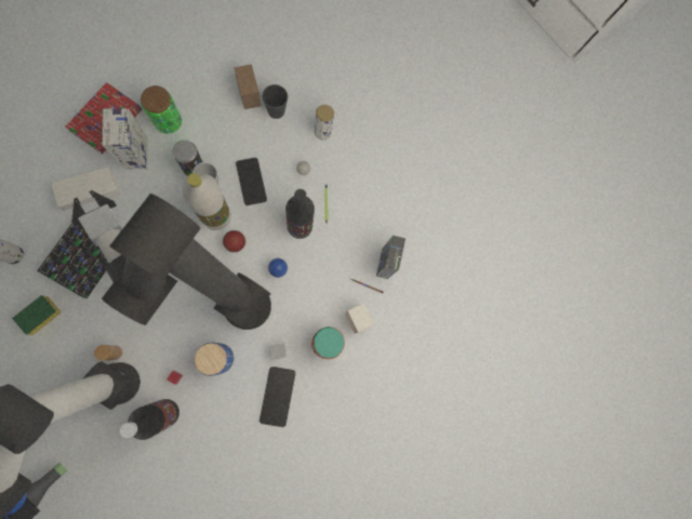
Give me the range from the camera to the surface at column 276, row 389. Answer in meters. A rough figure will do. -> 1.4
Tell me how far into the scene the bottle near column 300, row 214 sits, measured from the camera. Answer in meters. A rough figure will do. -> 1.2
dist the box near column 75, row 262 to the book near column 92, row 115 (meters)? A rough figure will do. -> 0.4
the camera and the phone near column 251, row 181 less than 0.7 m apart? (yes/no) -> no
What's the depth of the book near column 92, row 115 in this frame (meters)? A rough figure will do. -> 1.4
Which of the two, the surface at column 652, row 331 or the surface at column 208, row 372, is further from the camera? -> surface at column 652, row 331
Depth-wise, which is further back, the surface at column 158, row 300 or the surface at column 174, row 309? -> surface at column 174, row 309
